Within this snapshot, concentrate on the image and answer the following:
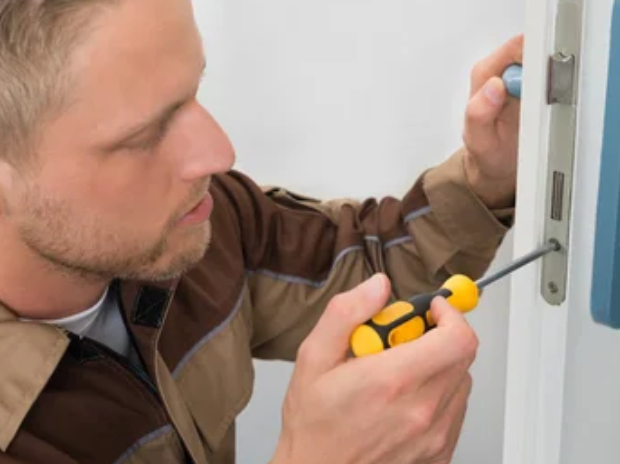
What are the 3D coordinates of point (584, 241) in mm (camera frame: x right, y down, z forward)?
(171, 6, 708)

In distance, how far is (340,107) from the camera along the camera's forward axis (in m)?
1.31

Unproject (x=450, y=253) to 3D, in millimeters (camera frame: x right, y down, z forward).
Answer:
(133, 20, 1073)

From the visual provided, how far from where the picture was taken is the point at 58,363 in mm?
925

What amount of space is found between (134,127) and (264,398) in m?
0.73

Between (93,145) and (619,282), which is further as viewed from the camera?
(93,145)

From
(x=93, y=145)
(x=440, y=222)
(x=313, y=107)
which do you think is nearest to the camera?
(x=93, y=145)

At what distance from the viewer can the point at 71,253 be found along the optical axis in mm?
939

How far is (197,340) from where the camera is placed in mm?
1085

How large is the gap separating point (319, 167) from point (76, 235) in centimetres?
47

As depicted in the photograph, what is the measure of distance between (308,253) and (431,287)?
0.13 m

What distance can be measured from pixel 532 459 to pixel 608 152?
0.21m

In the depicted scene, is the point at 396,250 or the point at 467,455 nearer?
the point at 396,250

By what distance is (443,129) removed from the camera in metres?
1.25

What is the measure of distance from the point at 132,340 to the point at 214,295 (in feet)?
0.42

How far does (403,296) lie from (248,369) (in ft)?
0.56

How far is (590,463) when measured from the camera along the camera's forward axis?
2.60 feet

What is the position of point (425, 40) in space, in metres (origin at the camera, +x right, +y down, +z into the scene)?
(0.12, -0.21, 1.21)

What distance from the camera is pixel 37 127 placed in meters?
0.88

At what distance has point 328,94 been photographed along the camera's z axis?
1.31 meters

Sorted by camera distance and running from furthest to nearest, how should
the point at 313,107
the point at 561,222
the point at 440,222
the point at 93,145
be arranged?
1. the point at 313,107
2. the point at 440,222
3. the point at 93,145
4. the point at 561,222

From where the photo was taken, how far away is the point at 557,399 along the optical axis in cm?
74

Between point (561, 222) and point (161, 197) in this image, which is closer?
point (561, 222)
